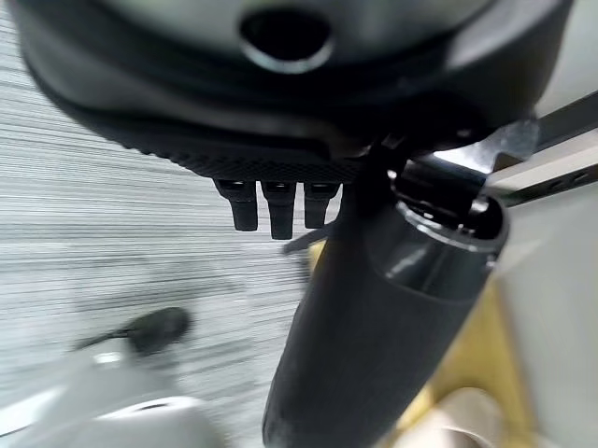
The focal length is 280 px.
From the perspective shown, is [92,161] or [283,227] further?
[92,161]

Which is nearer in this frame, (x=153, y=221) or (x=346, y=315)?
(x=346, y=315)

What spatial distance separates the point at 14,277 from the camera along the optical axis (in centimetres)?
47.3

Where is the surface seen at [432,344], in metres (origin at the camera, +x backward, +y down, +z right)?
(-0.072, 0.028, 0.030)

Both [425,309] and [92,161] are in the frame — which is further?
[92,161]

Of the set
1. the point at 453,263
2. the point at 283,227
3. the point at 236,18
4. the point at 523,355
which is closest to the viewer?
the point at 236,18

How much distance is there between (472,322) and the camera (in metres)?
0.539

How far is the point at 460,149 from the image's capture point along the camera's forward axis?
62 millimetres

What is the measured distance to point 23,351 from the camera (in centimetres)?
46.4

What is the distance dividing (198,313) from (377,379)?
582mm

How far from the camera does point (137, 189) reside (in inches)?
22.48

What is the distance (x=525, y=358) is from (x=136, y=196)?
80.3 cm

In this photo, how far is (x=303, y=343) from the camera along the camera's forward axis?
0.086 meters

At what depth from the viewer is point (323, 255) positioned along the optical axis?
82mm

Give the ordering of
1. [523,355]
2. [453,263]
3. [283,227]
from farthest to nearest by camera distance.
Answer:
[523,355]
[283,227]
[453,263]

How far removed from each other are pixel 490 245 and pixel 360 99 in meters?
0.042

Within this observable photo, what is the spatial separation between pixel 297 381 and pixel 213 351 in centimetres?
57.2

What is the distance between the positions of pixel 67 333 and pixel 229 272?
29.0 centimetres

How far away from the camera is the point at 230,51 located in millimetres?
44

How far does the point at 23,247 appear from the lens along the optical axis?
0.483 meters

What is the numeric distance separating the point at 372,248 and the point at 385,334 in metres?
0.023

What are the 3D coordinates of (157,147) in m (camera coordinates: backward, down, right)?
(-0.060, -0.018, -0.033)

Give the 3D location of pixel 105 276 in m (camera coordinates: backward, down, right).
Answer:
(-0.528, 0.077, -0.384)
